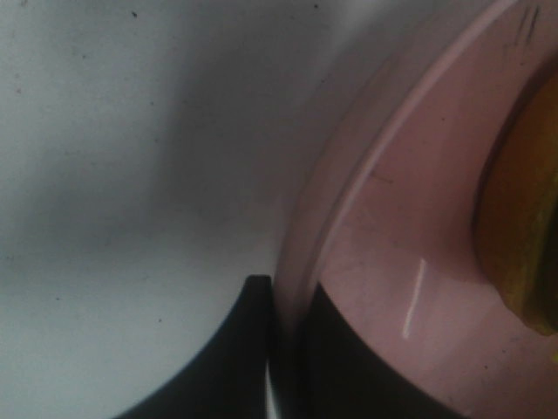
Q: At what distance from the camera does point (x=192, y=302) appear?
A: 6.3 inches.
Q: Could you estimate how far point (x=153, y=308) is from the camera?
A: 6.1 inches.
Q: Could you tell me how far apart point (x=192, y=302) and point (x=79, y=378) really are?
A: 1.8 inches.
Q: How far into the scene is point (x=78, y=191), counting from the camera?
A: 5.2 inches.
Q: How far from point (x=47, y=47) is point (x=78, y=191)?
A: 1.6 inches.
